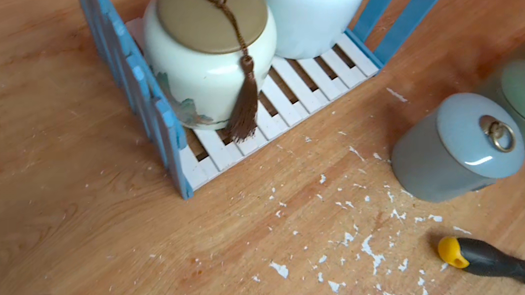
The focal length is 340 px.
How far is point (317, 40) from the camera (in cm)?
37.0
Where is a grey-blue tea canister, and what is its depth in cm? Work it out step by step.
Pixel: (463, 149)
Opposite edges: (438, 107), (473, 190)
Size in pixels = sqrt((473 - 438)^2 + (190 - 107)^2) = 90 px
Real size ≈ 7.8 cm
Distance = focal length * real size / size in pixels = 340 * 7.8 / 90 = 29.5 cm
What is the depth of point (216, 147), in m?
0.349
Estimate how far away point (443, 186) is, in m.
0.328
